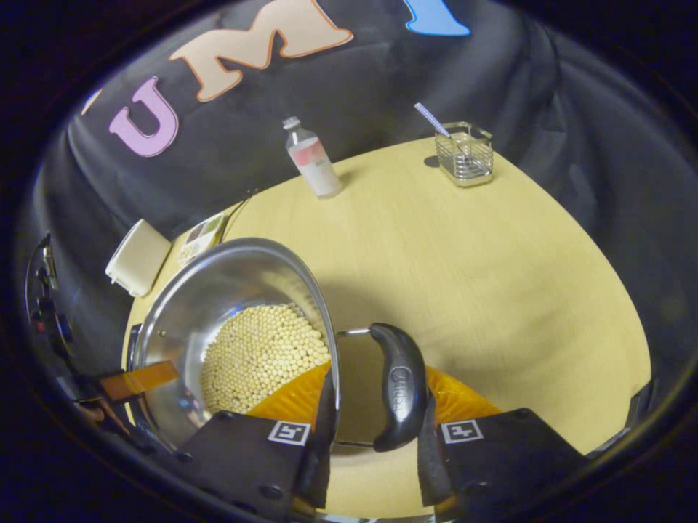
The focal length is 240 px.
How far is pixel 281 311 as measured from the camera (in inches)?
7.74

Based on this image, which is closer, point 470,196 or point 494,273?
point 494,273

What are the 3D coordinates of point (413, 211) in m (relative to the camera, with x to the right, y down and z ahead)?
(0.082, -0.073, 0.286)

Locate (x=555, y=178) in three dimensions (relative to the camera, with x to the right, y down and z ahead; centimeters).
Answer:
(56.8, -27.6, 42.2)

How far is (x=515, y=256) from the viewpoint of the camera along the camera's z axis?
19.2 cm

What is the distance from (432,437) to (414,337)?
13.2 centimetres

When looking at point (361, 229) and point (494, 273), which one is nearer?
point (494, 273)

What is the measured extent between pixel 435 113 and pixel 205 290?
20.42 inches

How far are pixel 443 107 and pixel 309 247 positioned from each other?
415 millimetres

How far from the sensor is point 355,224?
1.013 ft

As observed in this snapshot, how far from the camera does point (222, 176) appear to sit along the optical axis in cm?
49.3

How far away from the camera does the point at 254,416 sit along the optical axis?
2.56 inches

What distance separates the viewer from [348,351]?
0.192m

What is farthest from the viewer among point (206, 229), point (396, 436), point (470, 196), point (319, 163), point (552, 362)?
point (206, 229)

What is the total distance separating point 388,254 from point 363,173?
22.5cm

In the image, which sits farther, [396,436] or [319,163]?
[319,163]

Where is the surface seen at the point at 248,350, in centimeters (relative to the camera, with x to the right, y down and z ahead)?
(-9.2, 8.9, 18.3)

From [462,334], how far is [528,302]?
2.81 inches

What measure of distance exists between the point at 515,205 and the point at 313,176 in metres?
0.292

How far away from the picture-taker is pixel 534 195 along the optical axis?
0.227 meters

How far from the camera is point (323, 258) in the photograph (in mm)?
290

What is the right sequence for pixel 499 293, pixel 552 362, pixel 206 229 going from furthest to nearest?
pixel 206 229
pixel 499 293
pixel 552 362

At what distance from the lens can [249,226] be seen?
0.430 meters
